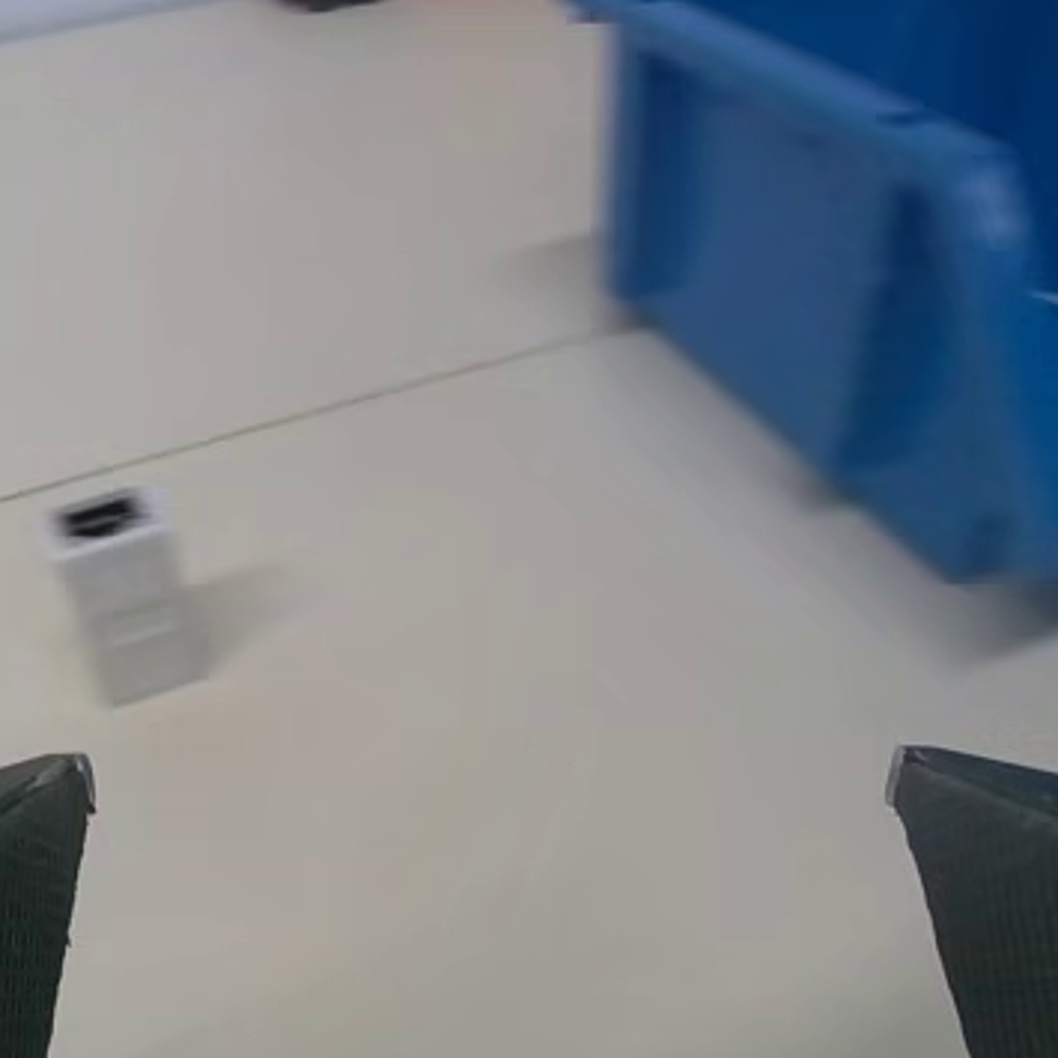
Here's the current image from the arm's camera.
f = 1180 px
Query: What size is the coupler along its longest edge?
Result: 3.7 cm
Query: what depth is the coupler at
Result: 20.8 cm
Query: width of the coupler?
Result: 2.0 cm
